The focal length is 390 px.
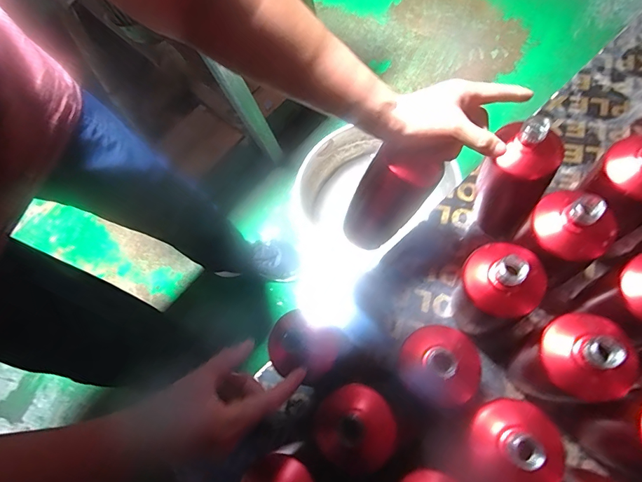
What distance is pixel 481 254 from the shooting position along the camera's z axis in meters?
0.421

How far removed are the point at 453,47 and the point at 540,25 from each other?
232 mm

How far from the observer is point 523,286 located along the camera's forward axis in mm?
388

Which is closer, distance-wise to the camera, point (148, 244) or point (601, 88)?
point (601, 88)

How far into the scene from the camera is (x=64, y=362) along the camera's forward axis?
51.9 cm

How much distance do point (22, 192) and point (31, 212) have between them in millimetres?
948

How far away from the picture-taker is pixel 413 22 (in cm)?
120.2

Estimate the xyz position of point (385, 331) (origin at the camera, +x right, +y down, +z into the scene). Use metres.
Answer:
(0.096, 0.133, 0.576)

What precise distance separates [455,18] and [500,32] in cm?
14.2

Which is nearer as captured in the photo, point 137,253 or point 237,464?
point 237,464

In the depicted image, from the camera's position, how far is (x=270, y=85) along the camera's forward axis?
370 millimetres

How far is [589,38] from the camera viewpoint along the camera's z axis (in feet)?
3.420

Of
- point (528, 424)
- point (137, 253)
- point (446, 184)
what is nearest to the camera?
point (528, 424)

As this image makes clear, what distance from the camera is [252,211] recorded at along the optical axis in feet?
3.443

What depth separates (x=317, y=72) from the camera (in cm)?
35.0

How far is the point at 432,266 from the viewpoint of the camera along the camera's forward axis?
59.7cm

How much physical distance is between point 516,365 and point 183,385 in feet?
1.352

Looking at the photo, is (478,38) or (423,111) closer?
(423,111)

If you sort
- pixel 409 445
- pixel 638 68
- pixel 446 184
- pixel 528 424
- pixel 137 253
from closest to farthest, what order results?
pixel 528 424
pixel 409 445
pixel 638 68
pixel 446 184
pixel 137 253

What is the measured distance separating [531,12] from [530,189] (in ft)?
2.825

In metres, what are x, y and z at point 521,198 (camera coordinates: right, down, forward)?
(0.289, -0.061, 0.562)

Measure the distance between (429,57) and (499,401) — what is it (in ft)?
3.597

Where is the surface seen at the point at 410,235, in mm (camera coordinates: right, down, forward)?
(146, -9, 636)
